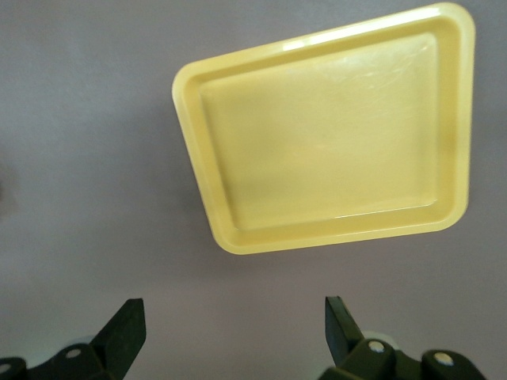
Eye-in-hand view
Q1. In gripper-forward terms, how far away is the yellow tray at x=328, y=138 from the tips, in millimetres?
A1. 241 millimetres

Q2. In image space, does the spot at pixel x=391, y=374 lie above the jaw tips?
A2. No

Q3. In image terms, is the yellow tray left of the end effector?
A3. No

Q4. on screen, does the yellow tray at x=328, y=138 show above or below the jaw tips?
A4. Above

